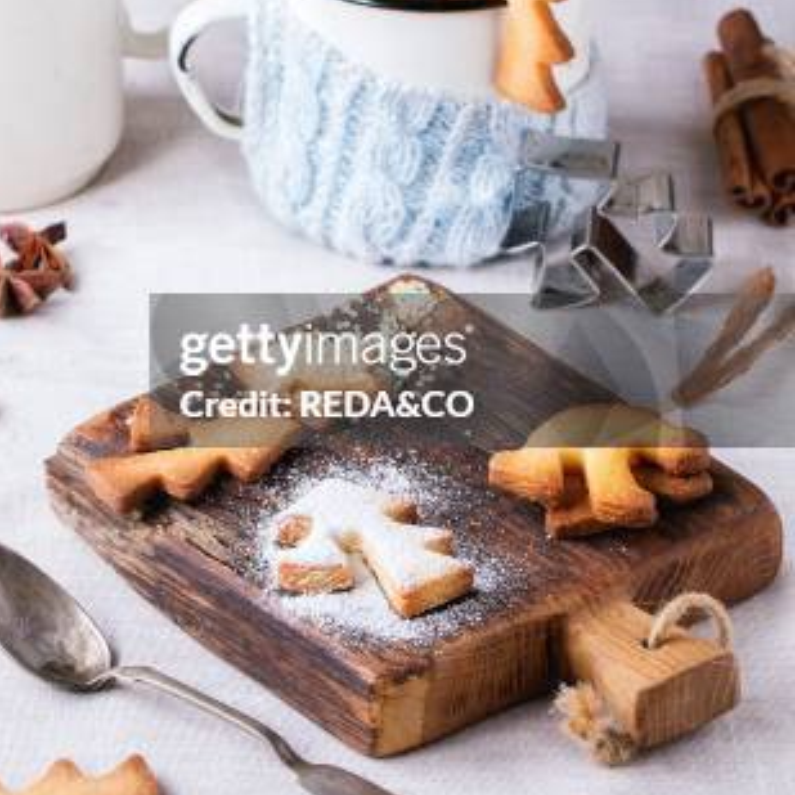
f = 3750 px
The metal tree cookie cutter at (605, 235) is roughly 3.9 cm across.
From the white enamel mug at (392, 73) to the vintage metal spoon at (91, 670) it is 18.4 cm.
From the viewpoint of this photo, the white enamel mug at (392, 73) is 93.1 cm away.
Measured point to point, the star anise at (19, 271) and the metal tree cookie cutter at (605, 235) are 14.7 cm apart.
